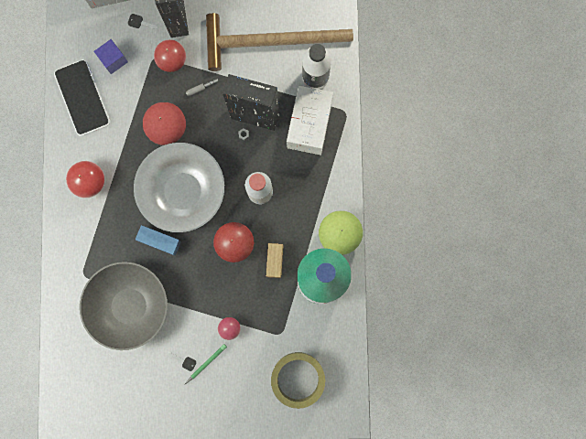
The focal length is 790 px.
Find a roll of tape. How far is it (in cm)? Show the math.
Position in the image: (298, 401)
Endpoints: (298, 352), (298, 408)
Span in the image = 408 - 352 = 56 px
Real span ≈ 10.1 cm
Depth = focal length · real span / span in the image = 790 · 10.1 / 56 = 142.5 cm
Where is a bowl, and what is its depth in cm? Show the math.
Position in the image: (123, 305)
Endpoints: (80, 306), (167, 306)
Span in the image = 167 - 80 = 87 px
Real span ≈ 16.1 cm
Depth = focal length · real span / span in the image = 790 · 16.1 / 87 = 146.2 cm
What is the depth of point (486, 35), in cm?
255.4
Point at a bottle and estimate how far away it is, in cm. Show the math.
Position in the image: (259, 187)
Endpoints: (245, 187), (271, 187)
Span in the image = 271 - 245 = 26 px
Real span ≈ 4.7 cm
Depth = focal length · real span / span in the image = 790 · 4.7 / 26 = 142.8 cm
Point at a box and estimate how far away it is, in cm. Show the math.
Position in the image: (309, 120)
Endpoints: (303, 151), (315, 88)
Span in the image = √((315 - 303)² + (151 - 88)²) = 64 px
Real span ≈ 12.1 cm
Depth = focal length · real span / span in the image = 790 · 12.1 / 64 = 149.4 cm
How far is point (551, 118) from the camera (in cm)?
252.0
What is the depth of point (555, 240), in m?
2.473
